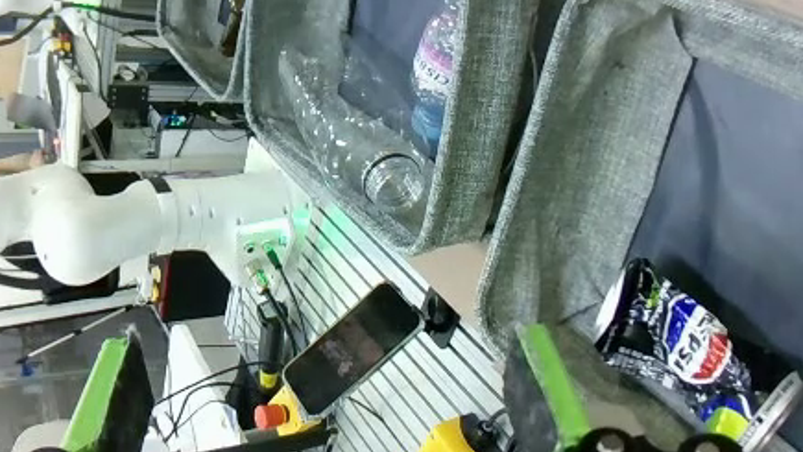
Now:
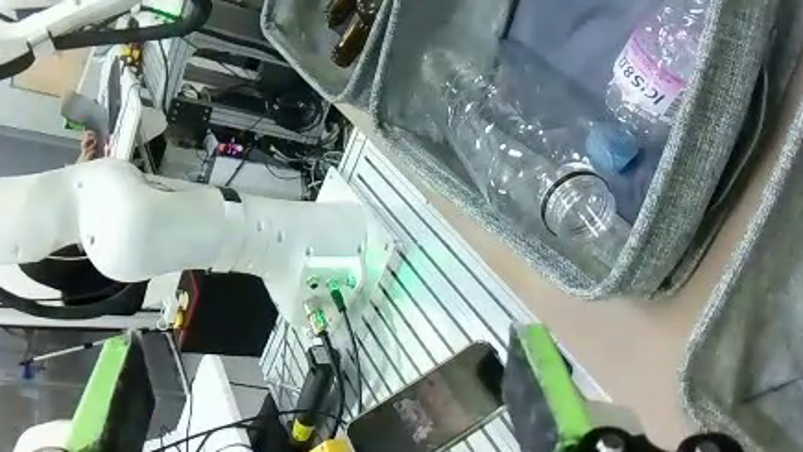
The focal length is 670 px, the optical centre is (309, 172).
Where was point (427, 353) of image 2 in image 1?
[354, 293]
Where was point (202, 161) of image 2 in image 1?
[148, 138]
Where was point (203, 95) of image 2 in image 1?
[140, 73]
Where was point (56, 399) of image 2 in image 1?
[59, 389]
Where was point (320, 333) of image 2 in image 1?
[263, 290]
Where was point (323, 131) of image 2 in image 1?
hidden
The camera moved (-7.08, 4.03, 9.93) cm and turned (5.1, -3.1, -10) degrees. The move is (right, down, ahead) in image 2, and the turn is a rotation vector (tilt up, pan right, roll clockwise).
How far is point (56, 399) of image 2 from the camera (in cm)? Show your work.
In image 1: (59, 389)
Lens distortion: too large to triangulate
Depth ≈ 318.9 cm
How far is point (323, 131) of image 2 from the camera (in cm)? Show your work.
In image 1: hidden, so can't triangulate
Depth ≈ 247.2 cm
